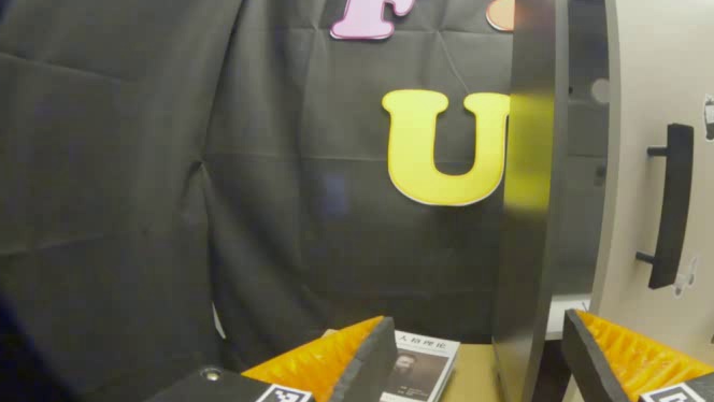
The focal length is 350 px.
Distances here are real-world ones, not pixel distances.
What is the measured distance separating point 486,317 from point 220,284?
0.594 m

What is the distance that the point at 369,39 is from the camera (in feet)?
2.105

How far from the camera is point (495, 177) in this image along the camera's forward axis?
0.597 metres

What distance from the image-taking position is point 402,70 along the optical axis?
61.5 cm

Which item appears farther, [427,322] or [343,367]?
[427,322]

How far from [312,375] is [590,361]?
9.3cm

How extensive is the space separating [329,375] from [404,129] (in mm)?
572

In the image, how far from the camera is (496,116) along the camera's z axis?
1.919 feet

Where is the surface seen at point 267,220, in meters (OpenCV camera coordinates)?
(-0.189, 0.050, 0.704)

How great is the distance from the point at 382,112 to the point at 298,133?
0.176 meters

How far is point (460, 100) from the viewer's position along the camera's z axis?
0.604 meters

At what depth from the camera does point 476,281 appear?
2.007 feet

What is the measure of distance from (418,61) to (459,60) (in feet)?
0.274

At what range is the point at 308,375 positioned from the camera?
103 mm

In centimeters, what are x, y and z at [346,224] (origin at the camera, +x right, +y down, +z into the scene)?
(-2.1, 5.1, 66.9)

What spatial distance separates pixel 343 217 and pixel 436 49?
1.349 feet

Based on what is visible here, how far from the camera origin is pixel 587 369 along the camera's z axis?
86 millimetres

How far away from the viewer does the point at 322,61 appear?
64.9 cm

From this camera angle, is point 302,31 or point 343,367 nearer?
point 343,367

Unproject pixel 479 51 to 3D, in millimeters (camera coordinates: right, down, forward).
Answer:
(227, -338, 590)
